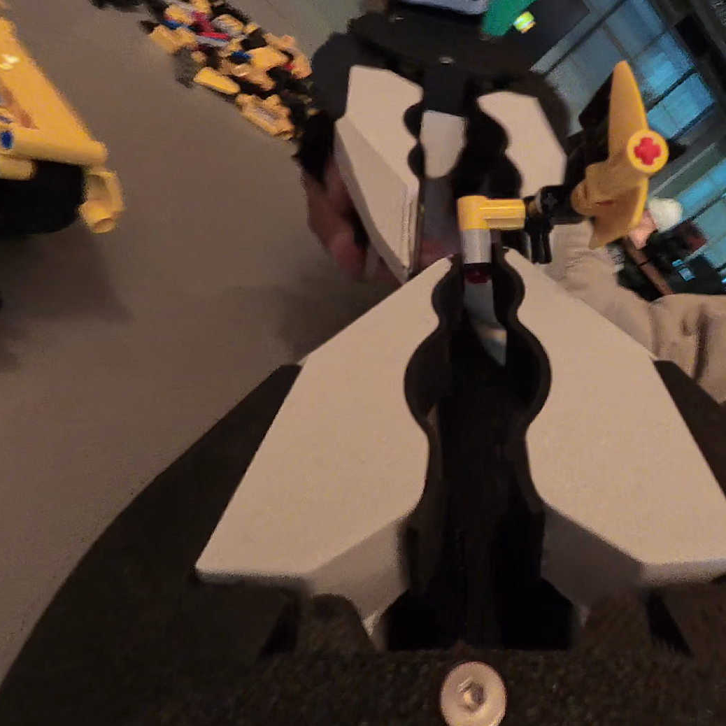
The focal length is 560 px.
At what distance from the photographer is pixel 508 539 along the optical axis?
25.4cm

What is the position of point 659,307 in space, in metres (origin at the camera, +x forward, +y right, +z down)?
(0.399, 0.236, -0.044)

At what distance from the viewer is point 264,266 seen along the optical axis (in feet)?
0.958

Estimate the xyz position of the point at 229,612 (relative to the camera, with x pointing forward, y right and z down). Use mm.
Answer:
(67, -12, 26)

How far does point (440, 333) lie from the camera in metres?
0.102

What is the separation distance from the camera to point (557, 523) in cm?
6.8

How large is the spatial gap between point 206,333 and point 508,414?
0.176m

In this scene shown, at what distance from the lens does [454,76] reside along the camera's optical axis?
0.205m

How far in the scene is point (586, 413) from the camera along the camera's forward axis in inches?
3.17

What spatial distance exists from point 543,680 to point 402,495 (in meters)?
0.028

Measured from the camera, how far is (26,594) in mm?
152

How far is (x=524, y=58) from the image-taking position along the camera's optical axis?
0.217m

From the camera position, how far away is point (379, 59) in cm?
20.5

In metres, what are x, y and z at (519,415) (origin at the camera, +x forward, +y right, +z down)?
(0.333, 0.099, 0.031)
